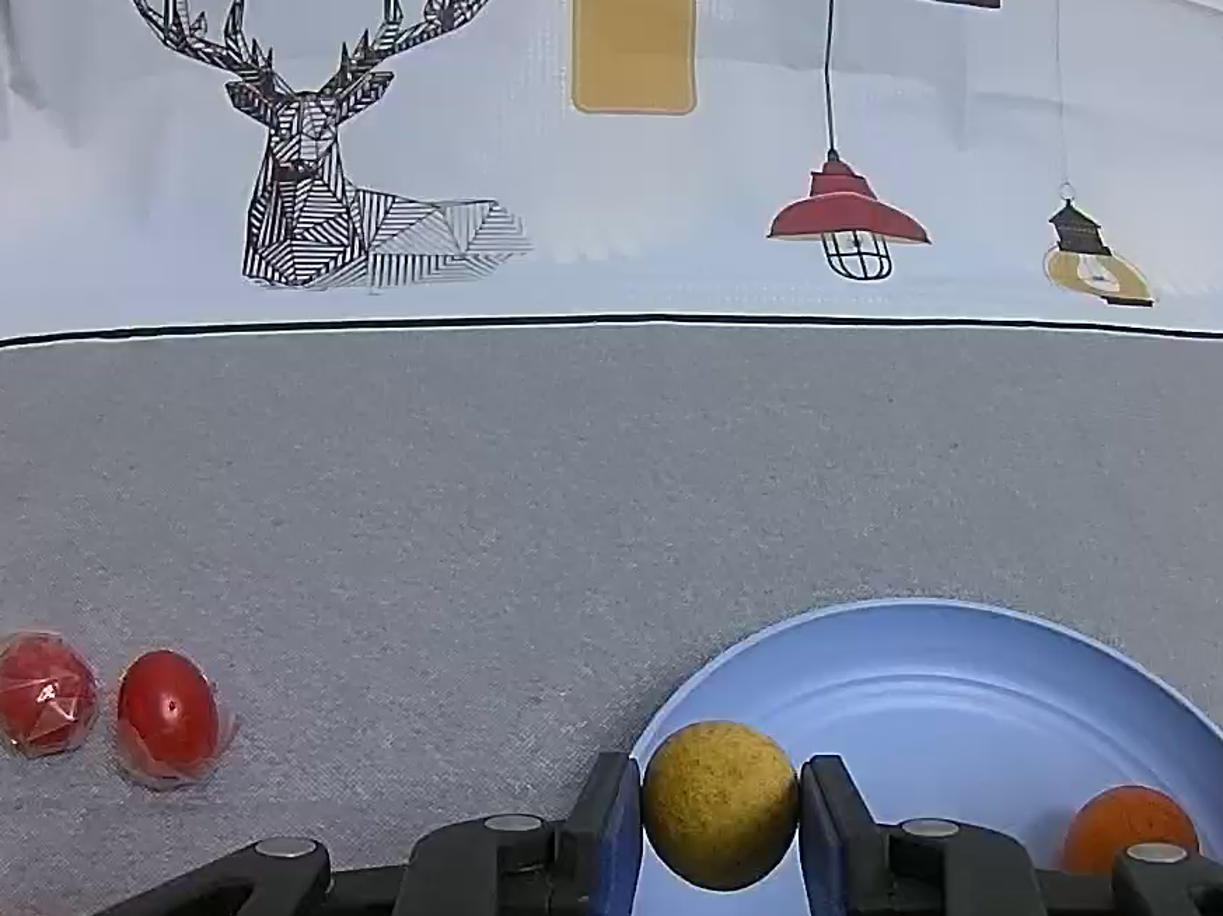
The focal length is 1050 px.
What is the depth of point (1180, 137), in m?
0.545
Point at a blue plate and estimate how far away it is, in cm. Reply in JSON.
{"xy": [970, 713], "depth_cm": 29.9}
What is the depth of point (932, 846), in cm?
10.6
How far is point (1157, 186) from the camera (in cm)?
54.4
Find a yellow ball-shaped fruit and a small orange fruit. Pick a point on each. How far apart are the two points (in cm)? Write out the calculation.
Yellow ball-shaped fruit: at (722, 782), depth ≈ 14.3 cm
Small orange fruit: at (1118, 820), depth ≈ 25.5 cm
Gap in the image plane ≈ 11.2 cm
Depth gap = 25.5 - 14.3 = 11.2 cm
Distance = √(gap in the image plane² + depth gap²) = √(11.2² + 11.2²) = 15.8 cm
